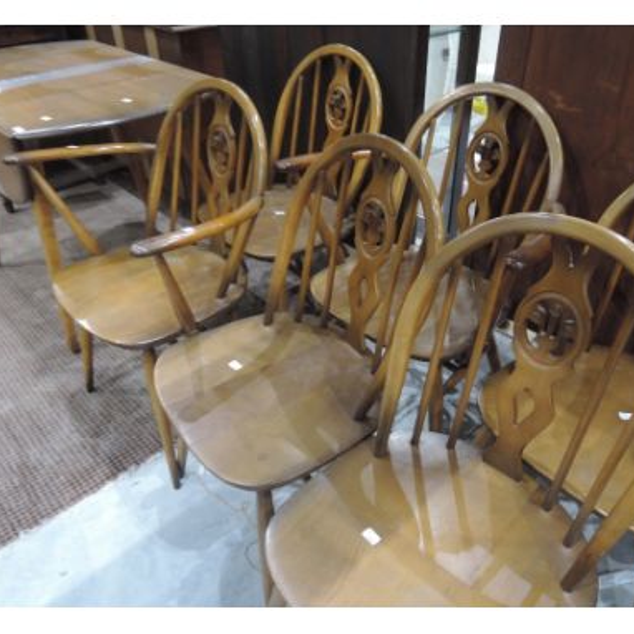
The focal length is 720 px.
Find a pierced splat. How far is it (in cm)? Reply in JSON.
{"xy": [541, 354], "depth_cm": 107.8}
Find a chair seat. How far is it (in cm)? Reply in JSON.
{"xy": [419, 535], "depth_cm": 110.7}
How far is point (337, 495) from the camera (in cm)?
116.8
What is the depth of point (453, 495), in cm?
116.9
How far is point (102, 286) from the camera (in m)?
1.65
